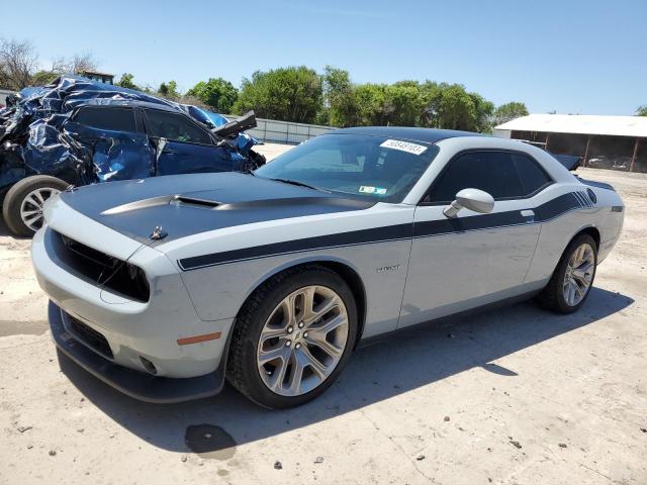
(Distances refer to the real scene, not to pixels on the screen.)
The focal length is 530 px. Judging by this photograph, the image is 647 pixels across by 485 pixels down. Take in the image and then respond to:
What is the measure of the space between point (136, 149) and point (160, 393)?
447 centimetres

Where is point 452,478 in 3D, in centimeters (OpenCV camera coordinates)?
(61, 111, 250)

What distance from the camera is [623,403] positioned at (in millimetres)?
3412

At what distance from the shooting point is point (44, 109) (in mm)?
6121

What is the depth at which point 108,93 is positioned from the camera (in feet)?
22.4

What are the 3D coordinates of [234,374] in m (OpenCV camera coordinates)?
(-0.45, 0.67, 2.68)

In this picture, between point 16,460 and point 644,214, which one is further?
point 644,214

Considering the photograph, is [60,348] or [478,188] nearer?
[60,348]

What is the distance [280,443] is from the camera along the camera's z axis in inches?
103

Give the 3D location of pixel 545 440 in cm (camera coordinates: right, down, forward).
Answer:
(122, 108, 290)

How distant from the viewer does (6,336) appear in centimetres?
345

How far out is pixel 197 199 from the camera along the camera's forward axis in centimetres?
291

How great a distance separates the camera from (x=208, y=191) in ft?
10.3

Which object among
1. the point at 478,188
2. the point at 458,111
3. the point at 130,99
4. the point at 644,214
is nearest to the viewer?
the point at 478,188

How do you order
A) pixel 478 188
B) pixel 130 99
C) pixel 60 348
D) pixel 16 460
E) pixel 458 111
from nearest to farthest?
pixel 16 460
pixel 60 348
pixel 478 188
pixel 130 99
pixel 458 111

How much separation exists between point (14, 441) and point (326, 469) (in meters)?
1.44

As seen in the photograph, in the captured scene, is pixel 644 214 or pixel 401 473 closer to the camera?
pixel 401 473

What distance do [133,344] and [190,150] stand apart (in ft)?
15.7

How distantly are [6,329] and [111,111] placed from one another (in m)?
3.52

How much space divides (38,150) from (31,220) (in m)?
0.78

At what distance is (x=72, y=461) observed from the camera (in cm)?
233

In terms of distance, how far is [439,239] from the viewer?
10.9 ft

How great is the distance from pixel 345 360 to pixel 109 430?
1.29 metres
